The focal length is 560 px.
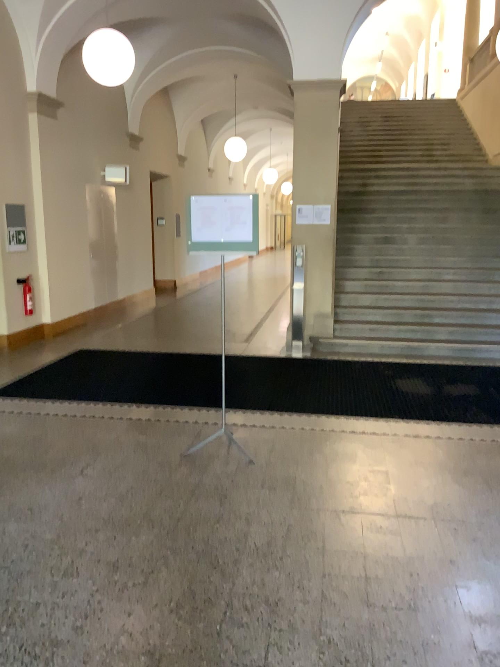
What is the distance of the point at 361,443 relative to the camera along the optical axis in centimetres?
411

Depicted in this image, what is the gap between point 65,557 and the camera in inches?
106

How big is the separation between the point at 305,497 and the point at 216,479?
23.2 inches

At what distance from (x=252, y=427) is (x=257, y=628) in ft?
7.35

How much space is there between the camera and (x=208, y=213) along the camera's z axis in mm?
3770

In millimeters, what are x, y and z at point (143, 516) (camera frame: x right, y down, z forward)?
(-584, 1048, 3082)

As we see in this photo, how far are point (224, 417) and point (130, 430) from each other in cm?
77

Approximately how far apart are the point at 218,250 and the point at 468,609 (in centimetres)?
252

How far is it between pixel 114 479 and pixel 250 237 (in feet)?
5.91

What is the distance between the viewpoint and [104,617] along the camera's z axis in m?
2.31

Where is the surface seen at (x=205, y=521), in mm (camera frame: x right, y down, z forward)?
(-236, 1062, 3039)

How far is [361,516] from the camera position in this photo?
309 centimetres

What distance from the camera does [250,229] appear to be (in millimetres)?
3756

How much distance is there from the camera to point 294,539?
2.87 meters

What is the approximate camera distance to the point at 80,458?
3.80m

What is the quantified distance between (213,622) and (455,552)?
127 centimetres

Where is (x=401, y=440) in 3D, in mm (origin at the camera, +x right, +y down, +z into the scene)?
(1131, 848, 4145)

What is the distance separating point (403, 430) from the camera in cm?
434
